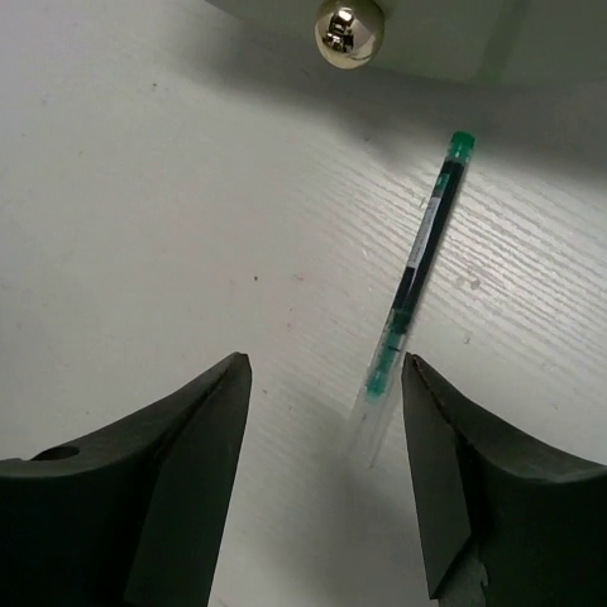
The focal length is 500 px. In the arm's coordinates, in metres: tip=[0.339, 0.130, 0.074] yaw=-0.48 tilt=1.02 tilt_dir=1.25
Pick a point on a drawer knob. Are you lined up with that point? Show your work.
Drawer knob: pixel (349, 28)
Spot straight below the gripper: (367, 366)
Offset right in the image ≈ 0.008 m (measured parallel to the ground, though from here the point appears left of the landing spot)
Offset up in the image ≈ 0.106 m
Image right, in the arm's axes = (cos(yaw), sin(yaw)) = (cos(-0.48), sin(-0.48)) = (0.887, -0.462)
Image up, in the arm's axes = (-sin(yaw), cos(yaw)) = (0.462, 0.887)
Move = offset right × image right + offset up × image up = 0.008 × (0.887, -0.462) + 0.106 × (0.462, 0.887) = (0.056, 0.090) m
Goal = tip + move = (0.339, 0.130) + (0.056, 0.090) = (0.395, 0.220) m
Length of the move = √(0.056² + 0.090²) = 0.106 m
Lined up (within 0.02 m)? 0.106 ≥ 0.02, so no
